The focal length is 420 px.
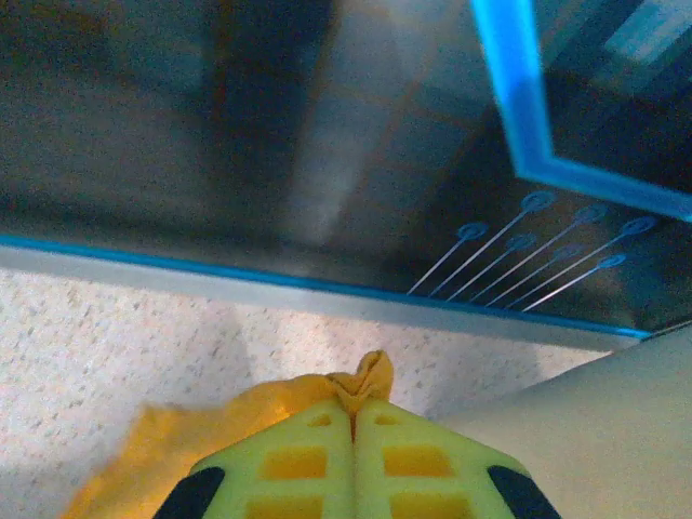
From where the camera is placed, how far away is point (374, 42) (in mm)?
155

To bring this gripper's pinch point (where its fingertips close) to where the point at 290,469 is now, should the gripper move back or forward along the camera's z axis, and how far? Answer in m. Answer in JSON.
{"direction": "back", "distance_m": 0.021}

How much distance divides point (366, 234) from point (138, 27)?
0.529 feet

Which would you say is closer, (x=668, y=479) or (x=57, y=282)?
(x=668, y=479)

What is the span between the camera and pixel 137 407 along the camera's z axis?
0.241 metres

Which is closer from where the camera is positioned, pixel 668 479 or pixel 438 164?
pixel 668 479

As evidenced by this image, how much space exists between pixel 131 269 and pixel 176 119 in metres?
0.132

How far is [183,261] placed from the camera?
0.293 meters

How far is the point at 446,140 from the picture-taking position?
0.197 metres

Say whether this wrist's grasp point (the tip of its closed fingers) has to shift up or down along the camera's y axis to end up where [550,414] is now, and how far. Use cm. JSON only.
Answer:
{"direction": "down", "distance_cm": 2.6}

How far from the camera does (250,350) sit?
275 millimetres

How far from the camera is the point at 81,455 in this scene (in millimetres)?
223

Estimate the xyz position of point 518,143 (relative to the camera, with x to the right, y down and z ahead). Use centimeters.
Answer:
(8.1, -5.7, 19.9)

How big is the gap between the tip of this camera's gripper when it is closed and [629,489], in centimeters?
9.6

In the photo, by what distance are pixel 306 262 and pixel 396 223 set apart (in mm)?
76

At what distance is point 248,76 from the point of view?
16.8 cm

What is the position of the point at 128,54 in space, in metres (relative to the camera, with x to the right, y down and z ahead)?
(-0.084, -0.080, 0.161)

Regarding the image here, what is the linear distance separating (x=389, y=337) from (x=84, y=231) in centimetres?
21.7

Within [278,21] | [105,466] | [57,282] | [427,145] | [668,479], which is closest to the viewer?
[668,479]

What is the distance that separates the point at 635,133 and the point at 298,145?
0.508 feet

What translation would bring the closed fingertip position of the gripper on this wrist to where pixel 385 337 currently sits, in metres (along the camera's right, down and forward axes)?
(0.026, 0.019, 0.216)

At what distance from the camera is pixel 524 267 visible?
0.305m

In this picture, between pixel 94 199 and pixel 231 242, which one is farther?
pixel 231 242

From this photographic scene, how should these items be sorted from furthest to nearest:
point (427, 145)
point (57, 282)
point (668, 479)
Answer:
point (57, 282) → point (427, 145) → point (668, 479)

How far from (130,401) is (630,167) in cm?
29.8

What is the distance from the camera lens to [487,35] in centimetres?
15.2

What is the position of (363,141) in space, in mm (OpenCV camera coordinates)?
(8, -58, 199)
